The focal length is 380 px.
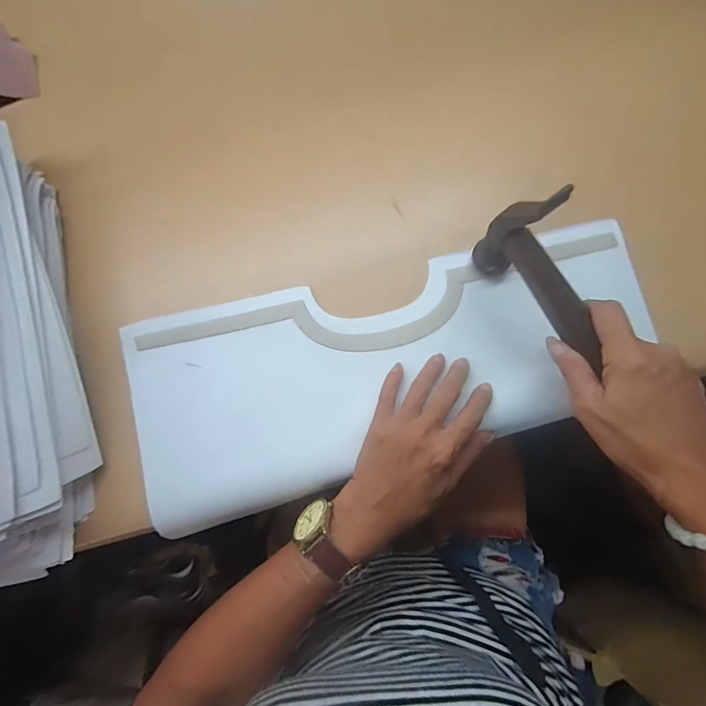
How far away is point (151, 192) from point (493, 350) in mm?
405

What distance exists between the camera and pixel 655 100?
43.8 centimetres

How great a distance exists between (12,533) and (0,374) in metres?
0.109

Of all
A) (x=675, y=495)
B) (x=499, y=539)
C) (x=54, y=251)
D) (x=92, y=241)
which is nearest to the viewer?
(x=675, y=495)

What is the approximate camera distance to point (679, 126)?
42.4 cm

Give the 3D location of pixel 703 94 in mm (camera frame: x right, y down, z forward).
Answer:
(371, -273, 401)

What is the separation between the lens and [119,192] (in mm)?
393

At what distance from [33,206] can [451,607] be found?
1.634ft

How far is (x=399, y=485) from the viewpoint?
271 millimetres

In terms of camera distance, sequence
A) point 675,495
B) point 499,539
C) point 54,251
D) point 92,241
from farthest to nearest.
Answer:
1. point 499,539
2. point 92,241
3. point 54,251
4. point 675,495

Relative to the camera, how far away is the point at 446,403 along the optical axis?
279 millimetres

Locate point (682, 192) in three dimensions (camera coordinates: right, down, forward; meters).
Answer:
(0.365, -0.178, 0.421)

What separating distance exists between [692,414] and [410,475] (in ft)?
0.557

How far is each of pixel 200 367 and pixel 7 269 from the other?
15.2 centimetres

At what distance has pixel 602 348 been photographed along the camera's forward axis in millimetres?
243

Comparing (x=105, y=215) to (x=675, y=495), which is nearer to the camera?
(x=675, y=495)

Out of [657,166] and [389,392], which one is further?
[657,166]

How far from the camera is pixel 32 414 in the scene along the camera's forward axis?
0.884 ft

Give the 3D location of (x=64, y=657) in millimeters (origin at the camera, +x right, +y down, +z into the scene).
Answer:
(-535, 565, 705)

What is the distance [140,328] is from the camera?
0.336m

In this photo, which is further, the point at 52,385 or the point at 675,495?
the point at 52,385

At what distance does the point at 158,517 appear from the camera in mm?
298
